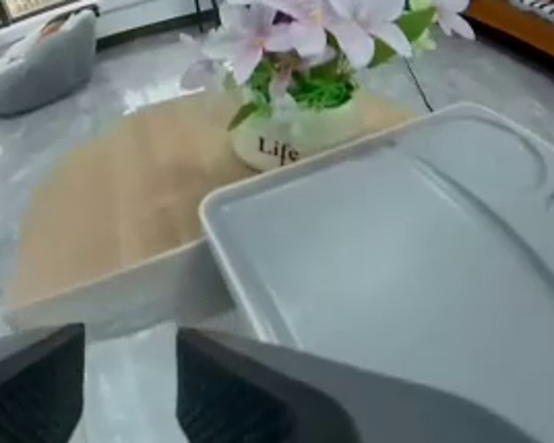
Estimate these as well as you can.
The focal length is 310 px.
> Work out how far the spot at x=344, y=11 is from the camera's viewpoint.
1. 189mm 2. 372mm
1. 189mm
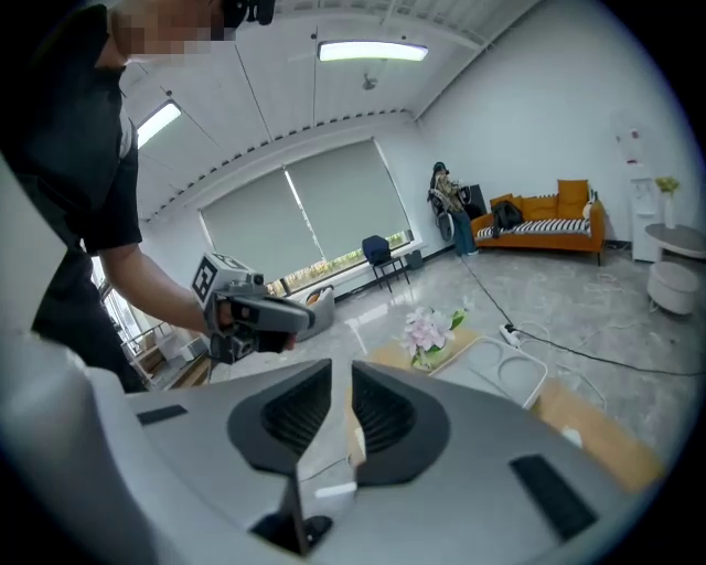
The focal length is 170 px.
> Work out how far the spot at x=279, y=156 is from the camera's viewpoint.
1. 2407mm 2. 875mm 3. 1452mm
1. 2407mm
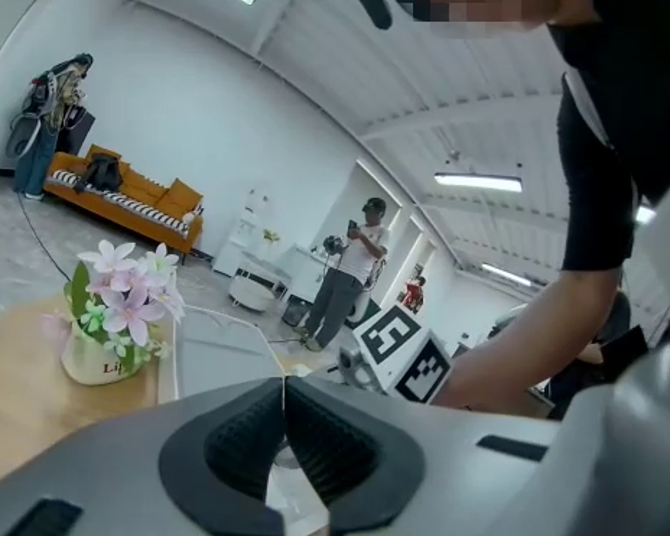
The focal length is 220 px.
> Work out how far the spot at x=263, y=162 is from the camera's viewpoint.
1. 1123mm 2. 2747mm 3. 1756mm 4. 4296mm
2. 2747mm
